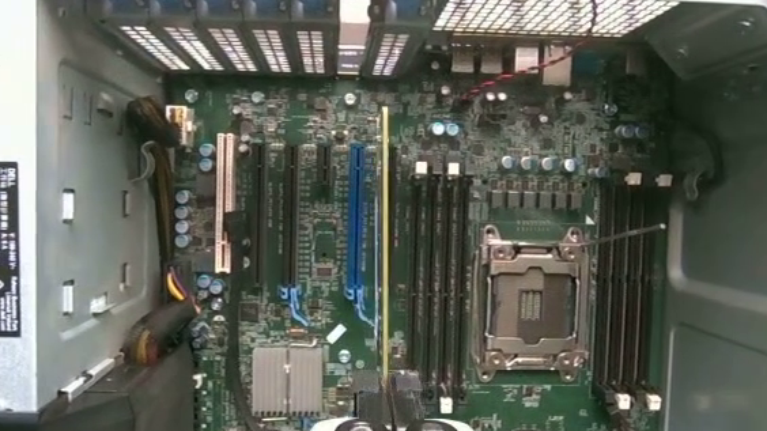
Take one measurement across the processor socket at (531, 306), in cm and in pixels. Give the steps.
True span ≈ 8.2 cm
Edge pixels: (531, 244), (531, 369)
Span in the image = 369 − 244 = 125 px
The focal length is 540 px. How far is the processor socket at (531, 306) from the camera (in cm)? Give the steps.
Distance from the camera = focal length × true span ÷ span in the image = 540 × 8.2 ÷ 125 = 35.4 cm
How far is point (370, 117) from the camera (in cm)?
34.3
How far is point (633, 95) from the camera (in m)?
0.349
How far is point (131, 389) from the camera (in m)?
0.235
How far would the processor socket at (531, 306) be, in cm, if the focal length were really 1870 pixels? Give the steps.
Distance from the camera = focal length × true span ÷ span in the image = 1870 × 8.2 ÷ 125 = 122.7 cm
